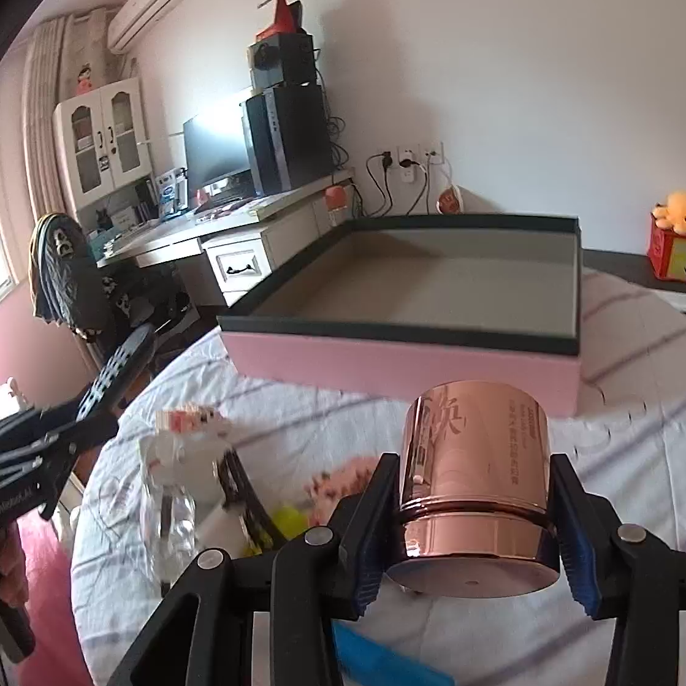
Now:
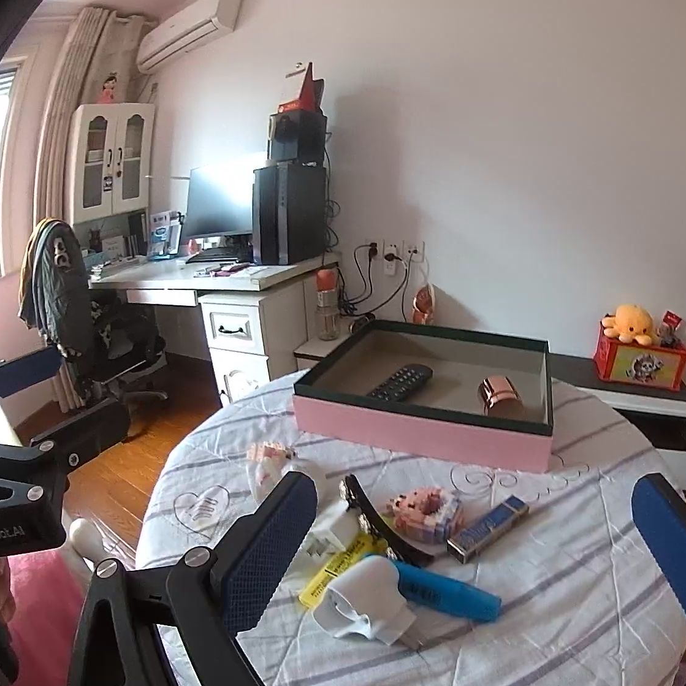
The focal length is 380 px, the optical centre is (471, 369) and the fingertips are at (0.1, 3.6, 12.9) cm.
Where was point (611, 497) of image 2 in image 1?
[681, 462]
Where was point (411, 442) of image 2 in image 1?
[368, 379]
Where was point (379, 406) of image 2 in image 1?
[327, 330]
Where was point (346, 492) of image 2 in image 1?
[223, 479]
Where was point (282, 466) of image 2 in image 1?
[192, 435]
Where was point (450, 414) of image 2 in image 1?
[422, 332]
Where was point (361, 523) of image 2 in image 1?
[243, 528]
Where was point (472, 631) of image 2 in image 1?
out of view
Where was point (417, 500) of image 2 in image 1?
[340, 484]
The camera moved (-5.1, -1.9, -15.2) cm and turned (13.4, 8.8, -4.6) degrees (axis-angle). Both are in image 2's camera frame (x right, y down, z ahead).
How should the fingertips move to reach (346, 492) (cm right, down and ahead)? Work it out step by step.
In image 1: (223, 479)
Lens distortion: too large to triangulate
Depth ≈ 26.7 cm
Right of the camera ≈ -9.5 cm
Down from the camera ≈ 9.4 cm
Offset = (right, down, depth) − fingertips = (-9.5, 9.4, 26.7) − (0.1, 3.6, 12.9) = (-9.6, 5.8, 13.8) cm
Is that point where the fingertips would close? no
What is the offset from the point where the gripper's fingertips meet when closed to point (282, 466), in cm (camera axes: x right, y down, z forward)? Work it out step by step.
In image 1: (192, 435)
Lens distortion: too large to triangulate
Depth ≈ 29.7 cm
Right of the camera ≈ -16.6 cm
Down from the camera ≈ 8.6 cm
Offset = (right, down, depth) − fingertips = (-16.6, 8.6, 29.7) − (0.1, 3.6, 12.9) = (-16.7, 5.0, 16.8) cm
Is that point where the fingertips would close? no
